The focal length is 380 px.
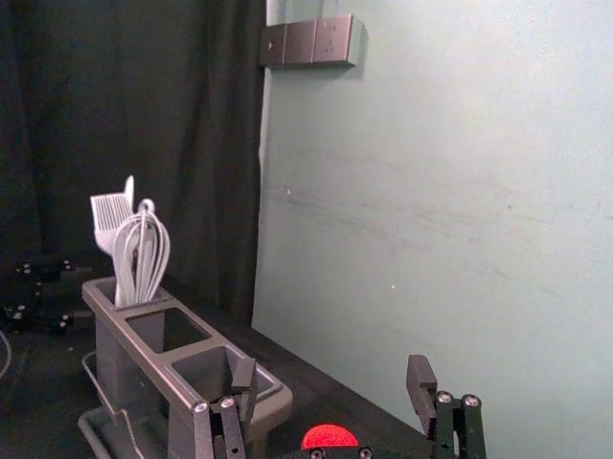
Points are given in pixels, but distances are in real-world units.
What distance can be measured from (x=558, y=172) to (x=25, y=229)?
989 millimetres

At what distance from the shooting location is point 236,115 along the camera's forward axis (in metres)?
0.933

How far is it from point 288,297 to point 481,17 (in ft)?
2.405

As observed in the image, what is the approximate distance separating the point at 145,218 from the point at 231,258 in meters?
0.711

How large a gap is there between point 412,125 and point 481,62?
0.153 m

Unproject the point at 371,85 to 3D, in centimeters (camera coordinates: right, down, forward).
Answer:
(13.3, -29.5, 76.5)

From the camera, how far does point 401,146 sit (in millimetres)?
737

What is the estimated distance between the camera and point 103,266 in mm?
819

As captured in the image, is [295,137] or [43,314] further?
[295,137]

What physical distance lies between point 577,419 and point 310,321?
55.6cm

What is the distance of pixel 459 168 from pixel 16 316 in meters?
0.670

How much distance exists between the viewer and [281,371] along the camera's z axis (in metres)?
0.521

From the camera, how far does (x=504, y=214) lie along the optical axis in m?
0.631

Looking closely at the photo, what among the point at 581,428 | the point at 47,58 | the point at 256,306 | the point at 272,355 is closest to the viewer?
the point at 272,355

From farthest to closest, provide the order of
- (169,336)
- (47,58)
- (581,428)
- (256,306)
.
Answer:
1. (256,306)
2. (47,58)
3. (581,428)
4. (169,336)

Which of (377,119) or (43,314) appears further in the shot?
(377,119)

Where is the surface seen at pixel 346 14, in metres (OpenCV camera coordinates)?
(0.080, -0.428, 0.743)

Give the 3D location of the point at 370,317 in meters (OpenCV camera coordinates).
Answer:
(0.142, 0.195, 0.836)

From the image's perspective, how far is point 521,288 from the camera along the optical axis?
0.627 metres

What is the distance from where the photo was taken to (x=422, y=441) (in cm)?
42.7

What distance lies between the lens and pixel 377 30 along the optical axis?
740 mm

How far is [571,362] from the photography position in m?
0.592

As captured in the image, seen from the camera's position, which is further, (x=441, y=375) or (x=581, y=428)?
(x=441, y=375)
